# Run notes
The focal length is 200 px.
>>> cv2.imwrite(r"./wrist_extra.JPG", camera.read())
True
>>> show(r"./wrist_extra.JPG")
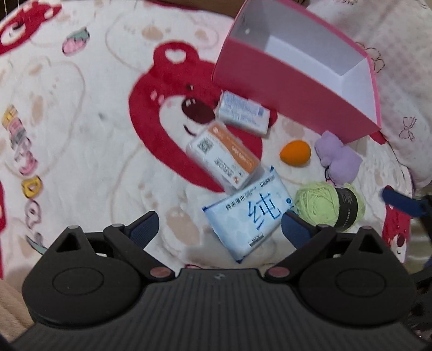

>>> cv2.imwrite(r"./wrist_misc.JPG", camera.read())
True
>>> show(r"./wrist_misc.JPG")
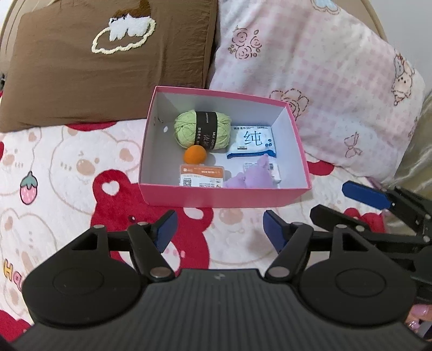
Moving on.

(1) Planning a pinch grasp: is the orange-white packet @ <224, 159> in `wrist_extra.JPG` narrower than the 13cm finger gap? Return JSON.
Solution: {"result": true}
